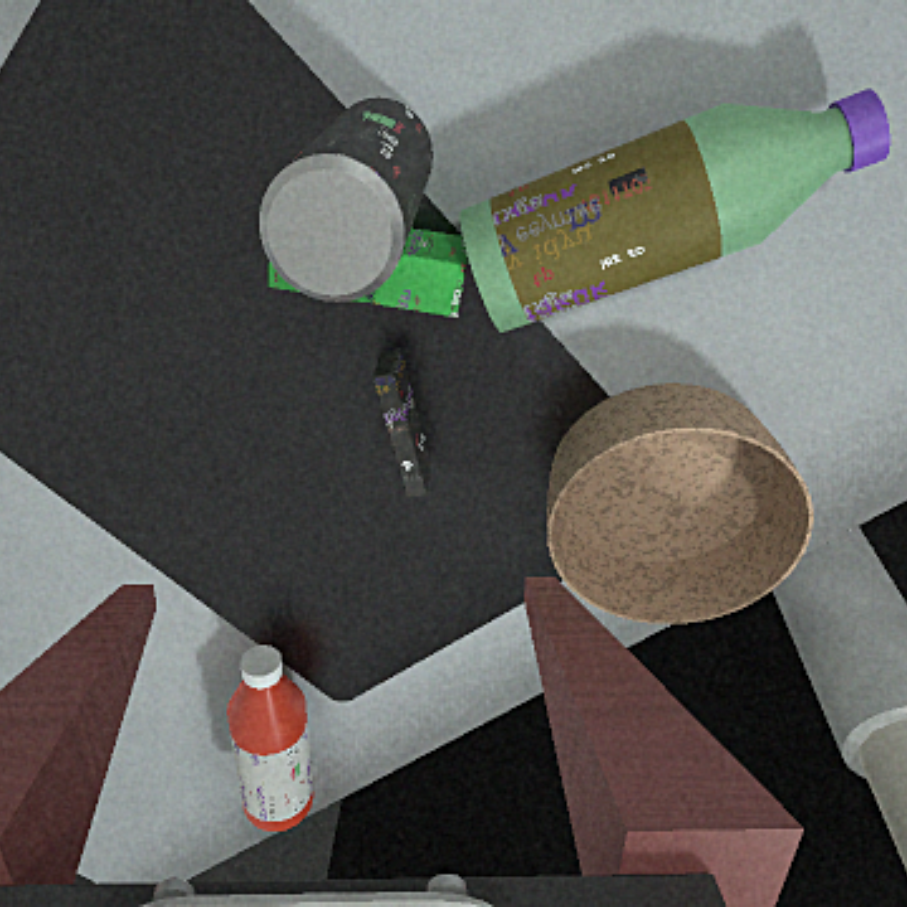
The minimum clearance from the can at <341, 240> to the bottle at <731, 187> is 2.0 centimeters.
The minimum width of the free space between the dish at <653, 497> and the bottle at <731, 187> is 7.1 centimeters.
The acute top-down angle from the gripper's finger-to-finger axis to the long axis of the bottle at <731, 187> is 23 degrees.
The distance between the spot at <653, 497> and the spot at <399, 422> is 16.7 centimeters.
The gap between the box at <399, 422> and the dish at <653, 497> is 7.1 centimeters.
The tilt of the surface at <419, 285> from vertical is 90 degrees.
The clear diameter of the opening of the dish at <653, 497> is 13.3 centimeters.
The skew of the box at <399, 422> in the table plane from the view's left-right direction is 79 degrees.
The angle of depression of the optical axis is 57 degrees.
